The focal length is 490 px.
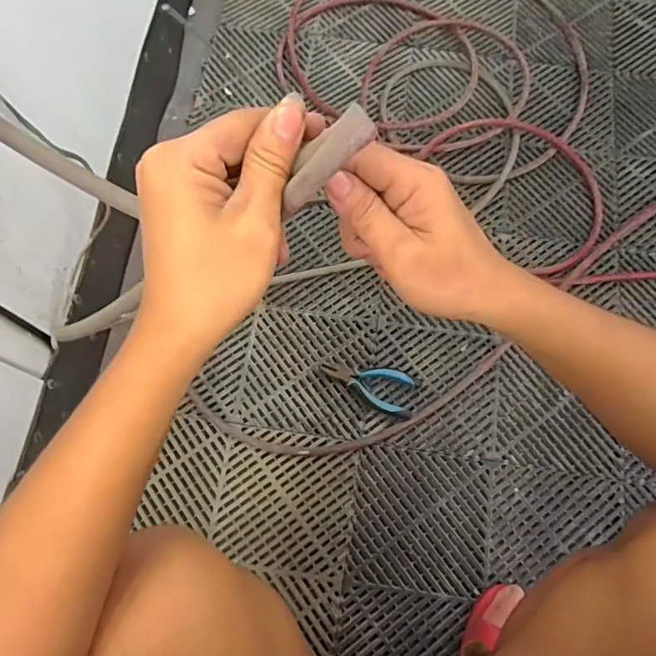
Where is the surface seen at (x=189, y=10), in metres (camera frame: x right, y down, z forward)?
(-0.293, -0.668, 1.099)

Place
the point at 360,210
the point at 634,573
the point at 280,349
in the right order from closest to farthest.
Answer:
the point at 360,210, the point at 634,573, the point at 280,349

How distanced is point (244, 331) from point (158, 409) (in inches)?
22.67

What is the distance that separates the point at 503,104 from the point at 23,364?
93.6cm

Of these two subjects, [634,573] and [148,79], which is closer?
[634,573]

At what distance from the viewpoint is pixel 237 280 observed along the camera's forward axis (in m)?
0.233

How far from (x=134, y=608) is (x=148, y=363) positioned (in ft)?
0.485

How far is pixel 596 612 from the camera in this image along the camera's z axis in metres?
0.328

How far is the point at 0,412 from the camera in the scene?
58.1cm

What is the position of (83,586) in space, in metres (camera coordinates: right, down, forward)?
(-0.128, 0.136, 0.246)

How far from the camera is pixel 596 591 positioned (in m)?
0.334

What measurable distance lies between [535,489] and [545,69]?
0.835 m

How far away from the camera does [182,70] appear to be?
3.418ft

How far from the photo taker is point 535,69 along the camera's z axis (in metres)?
1.028

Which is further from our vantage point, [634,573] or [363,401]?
[363,401]

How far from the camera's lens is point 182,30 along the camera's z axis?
1056mm

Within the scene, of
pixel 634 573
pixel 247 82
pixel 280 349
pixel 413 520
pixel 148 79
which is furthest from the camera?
pixel 247 82

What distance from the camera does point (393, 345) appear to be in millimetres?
802

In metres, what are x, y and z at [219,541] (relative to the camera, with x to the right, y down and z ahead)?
(-0.160, 0.317, 0.694)

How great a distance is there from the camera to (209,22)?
1.083 m

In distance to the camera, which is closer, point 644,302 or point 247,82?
point 644,302

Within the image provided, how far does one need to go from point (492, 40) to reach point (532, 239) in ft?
1.485

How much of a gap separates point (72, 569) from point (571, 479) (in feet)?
2.321
